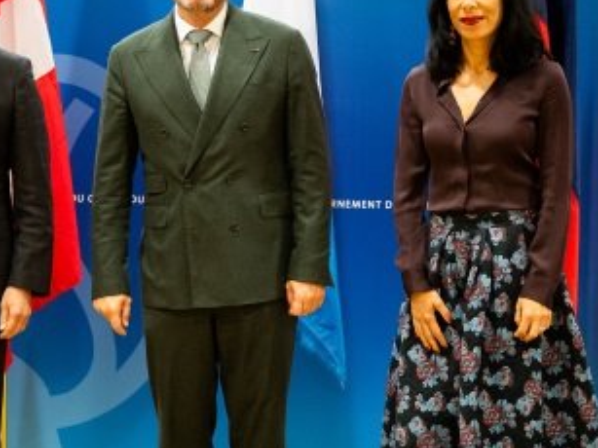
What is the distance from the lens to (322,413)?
4.87 metres

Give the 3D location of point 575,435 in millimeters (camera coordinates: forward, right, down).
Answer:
(3349, 667, 511)

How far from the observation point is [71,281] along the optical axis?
444 centimetres

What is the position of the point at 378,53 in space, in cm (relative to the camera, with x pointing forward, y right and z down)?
(475, 27, -58)

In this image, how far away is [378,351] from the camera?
15.8 feet

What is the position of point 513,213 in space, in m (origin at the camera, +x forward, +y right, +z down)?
(3.33, 0.51, -0.03)

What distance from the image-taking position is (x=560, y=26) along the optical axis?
4.30m

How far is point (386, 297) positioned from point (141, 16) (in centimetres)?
130

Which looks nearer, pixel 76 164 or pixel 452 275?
pixel 452 275

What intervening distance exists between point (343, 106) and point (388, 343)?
0.84m

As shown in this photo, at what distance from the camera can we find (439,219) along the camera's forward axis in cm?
338

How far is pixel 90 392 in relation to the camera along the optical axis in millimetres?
4908

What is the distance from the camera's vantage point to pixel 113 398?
4908 mm

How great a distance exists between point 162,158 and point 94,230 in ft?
0.91

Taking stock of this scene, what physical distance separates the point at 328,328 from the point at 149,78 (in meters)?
1.45

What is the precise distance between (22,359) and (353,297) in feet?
3.97

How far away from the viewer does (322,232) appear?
342 cm

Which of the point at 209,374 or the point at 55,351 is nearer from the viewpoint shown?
the point at 209,374

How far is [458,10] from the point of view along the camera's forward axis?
3.32m

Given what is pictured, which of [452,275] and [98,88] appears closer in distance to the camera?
[452,275]

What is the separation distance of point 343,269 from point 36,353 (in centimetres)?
114
